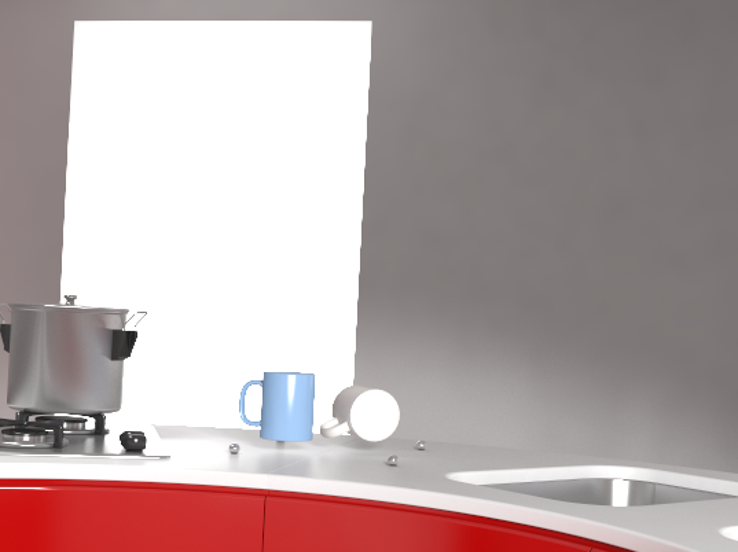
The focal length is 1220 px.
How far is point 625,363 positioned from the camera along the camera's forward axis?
5.08m

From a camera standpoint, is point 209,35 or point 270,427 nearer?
point 270,427

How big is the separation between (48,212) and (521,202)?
2176 millimetres

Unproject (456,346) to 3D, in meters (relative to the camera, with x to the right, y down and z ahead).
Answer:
(0.38, 0.31, 5.23)

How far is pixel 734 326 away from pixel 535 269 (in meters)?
0.85

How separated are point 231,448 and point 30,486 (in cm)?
32

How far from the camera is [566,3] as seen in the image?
5207 millimetres

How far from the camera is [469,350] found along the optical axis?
17.1 feet

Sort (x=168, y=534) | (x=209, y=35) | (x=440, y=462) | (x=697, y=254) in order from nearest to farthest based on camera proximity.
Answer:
1. (x=168, y=534)
2. (x=440, y=462)
3. (x=697, y=254)
4. (x=209, y=35)

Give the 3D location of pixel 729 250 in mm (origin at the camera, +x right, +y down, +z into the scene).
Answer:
(1482, -103, 5023)

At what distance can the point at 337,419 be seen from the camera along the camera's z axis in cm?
190

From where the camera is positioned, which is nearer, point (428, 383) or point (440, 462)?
point (440, 462)

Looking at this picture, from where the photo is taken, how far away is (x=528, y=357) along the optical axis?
5.17 meters

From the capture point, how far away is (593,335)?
5.12m

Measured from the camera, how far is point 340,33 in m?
5.64

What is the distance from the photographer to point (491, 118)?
5.25 meters

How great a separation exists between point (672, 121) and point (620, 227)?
485 mm

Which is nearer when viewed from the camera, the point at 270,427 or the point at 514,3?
the point at 270,427

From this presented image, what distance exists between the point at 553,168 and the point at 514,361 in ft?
2.75

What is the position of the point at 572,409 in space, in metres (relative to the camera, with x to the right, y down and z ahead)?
(0.86, 0.57, 5.12)

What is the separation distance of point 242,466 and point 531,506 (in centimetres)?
43

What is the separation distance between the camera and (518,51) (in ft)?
17.2

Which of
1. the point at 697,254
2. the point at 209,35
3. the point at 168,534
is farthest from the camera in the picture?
the point at 209,35
